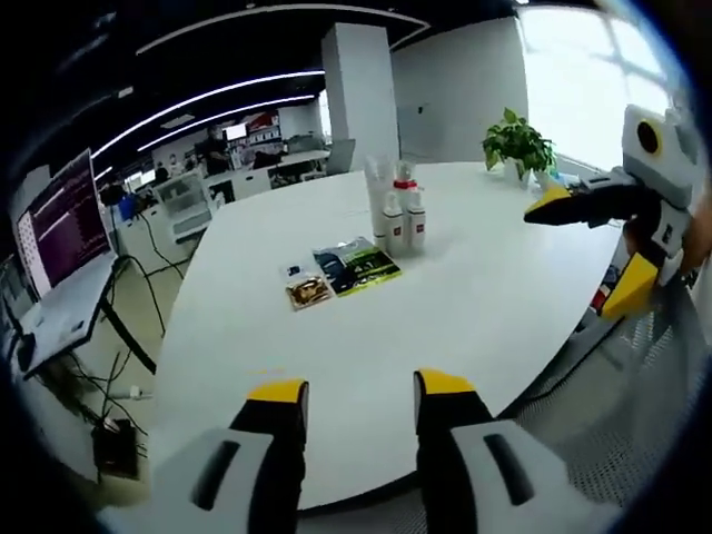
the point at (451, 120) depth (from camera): 2534mm
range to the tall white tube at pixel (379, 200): 393mm
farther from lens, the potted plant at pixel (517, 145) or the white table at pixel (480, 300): the potted plant
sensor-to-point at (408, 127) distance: 3260mm
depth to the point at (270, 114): 4347mm
